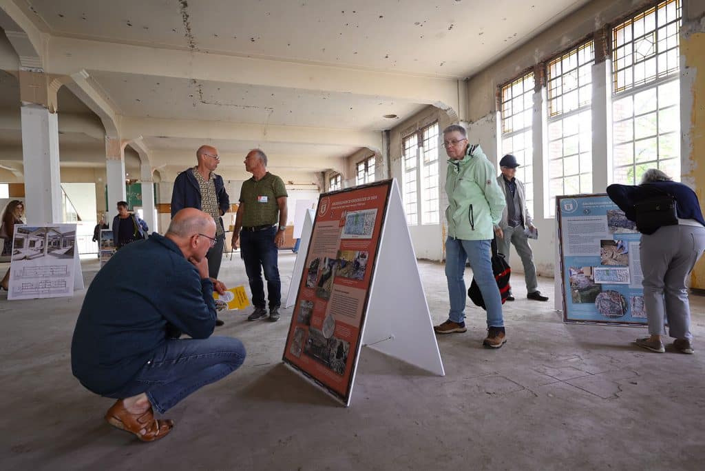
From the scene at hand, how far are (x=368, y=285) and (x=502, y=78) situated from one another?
7.04 m

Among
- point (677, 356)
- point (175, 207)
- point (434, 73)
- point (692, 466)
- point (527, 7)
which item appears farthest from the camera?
point (434, 73)

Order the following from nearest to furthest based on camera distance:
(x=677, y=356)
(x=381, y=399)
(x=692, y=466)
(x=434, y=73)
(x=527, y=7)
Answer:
(x=692, y=466), (x=381, y=399), (x=677, y=356), (x=527, y=7), (x=434, y=73)

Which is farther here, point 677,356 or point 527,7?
point 527,7

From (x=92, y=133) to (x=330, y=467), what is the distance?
11957 millimetres

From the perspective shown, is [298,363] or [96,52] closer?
[298,363]

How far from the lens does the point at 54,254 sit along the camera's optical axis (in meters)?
5.89

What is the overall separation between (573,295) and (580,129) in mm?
3792

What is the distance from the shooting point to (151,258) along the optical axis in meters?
1.58

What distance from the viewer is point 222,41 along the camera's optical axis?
646 cm

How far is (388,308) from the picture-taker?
8.43 feet

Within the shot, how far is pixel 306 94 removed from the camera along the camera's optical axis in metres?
8.87

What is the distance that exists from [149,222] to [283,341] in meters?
13.1

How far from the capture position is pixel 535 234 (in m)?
4.62

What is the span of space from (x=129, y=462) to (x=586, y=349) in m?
2.79

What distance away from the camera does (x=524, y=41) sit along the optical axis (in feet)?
22.7

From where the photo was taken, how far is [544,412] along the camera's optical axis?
73.4 inches

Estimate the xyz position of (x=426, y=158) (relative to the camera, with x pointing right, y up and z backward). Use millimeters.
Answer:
(1993, 2076, -10789)

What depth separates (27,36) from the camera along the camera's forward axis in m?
5.64

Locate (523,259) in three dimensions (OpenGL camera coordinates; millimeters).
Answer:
(2000, -282, -4684)

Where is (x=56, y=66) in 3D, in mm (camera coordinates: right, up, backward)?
(-4628, 2634, -6258)

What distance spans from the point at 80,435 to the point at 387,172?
38.1 ft

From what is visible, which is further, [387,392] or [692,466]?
[387,392]
